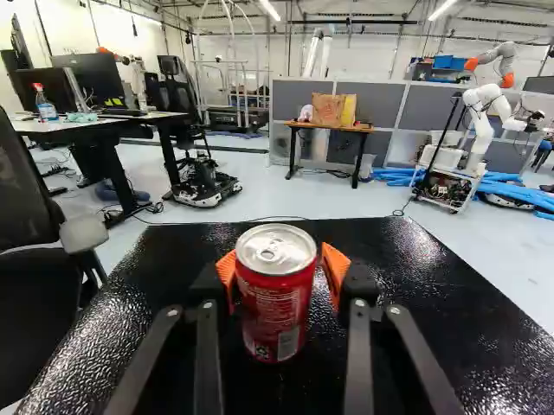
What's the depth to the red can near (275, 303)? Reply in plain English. It's about 0.13 m away.
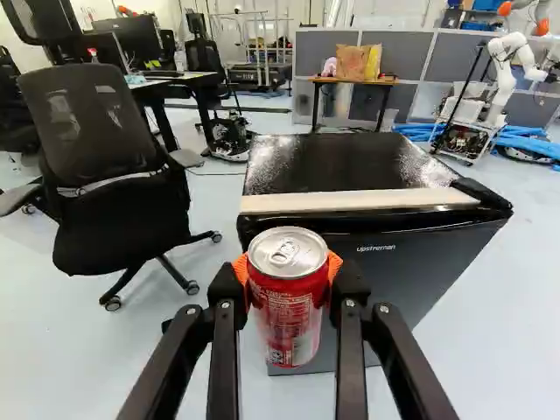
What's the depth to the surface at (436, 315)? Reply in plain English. It's about 1.02 m away.
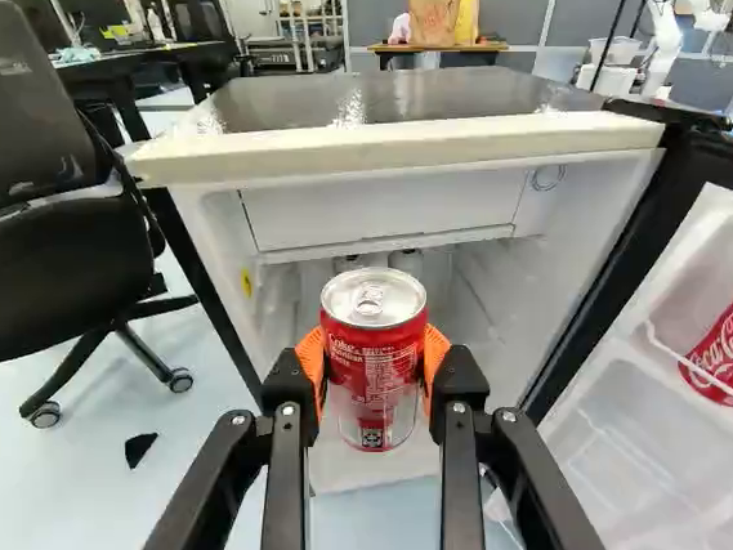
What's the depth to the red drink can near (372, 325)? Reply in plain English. It's about 0.15 m away.
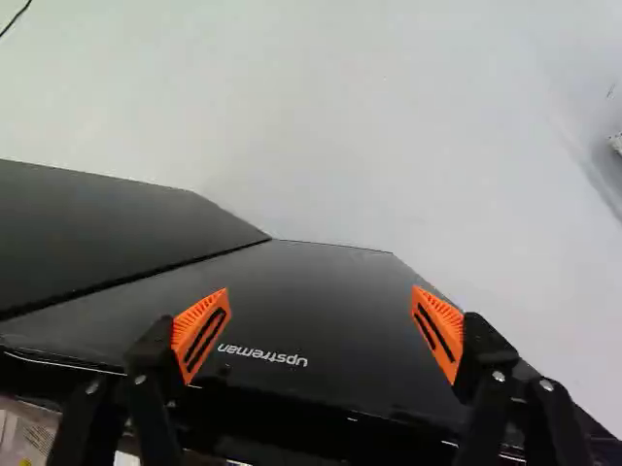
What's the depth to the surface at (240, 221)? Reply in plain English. It's about 0.91 m away.
